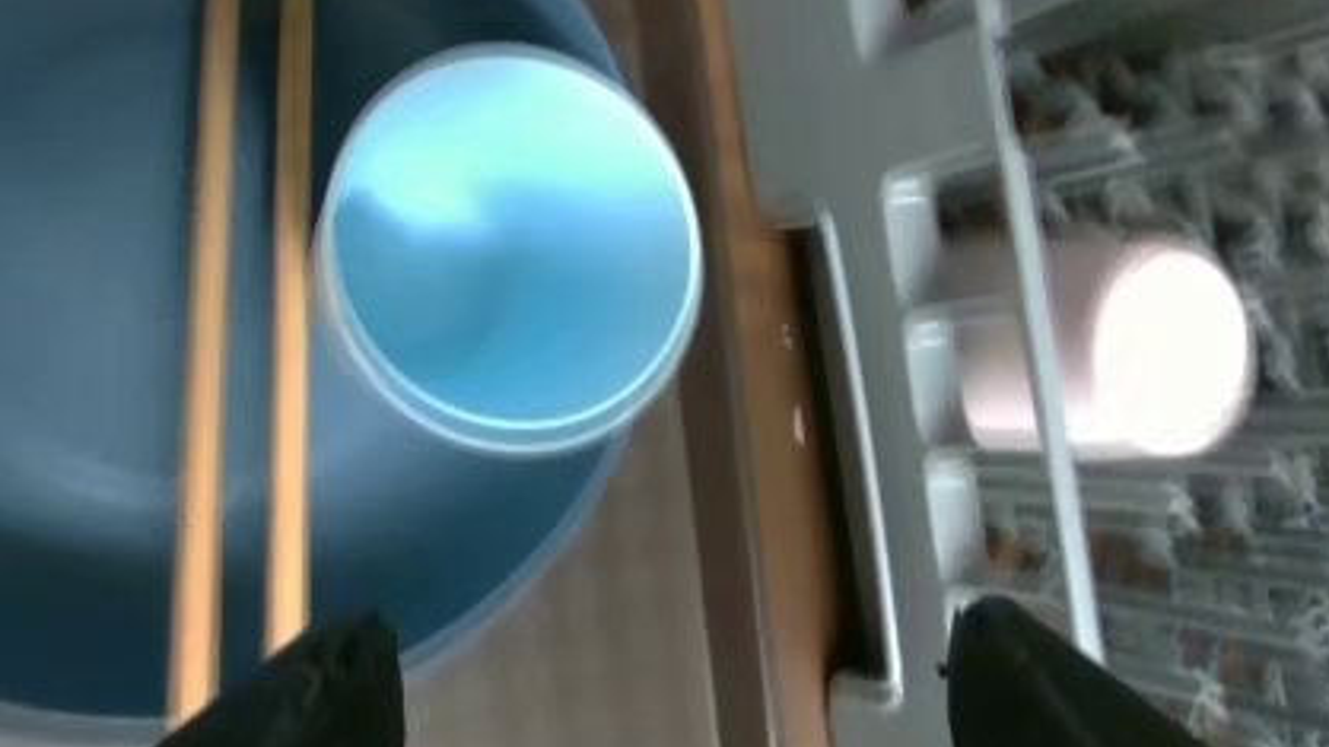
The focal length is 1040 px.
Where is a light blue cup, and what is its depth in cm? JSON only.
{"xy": [507, 249], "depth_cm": 27.7}
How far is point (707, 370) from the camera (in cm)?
31.7
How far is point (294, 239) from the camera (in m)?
0.24
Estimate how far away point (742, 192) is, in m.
0.34
